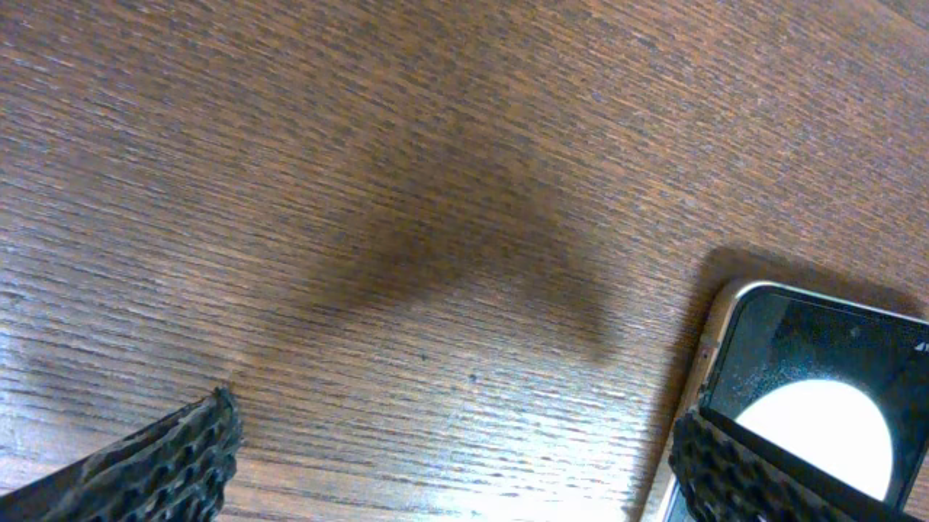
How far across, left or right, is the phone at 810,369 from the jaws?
right by 90 millimetres
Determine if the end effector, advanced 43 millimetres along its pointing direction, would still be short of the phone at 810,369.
no
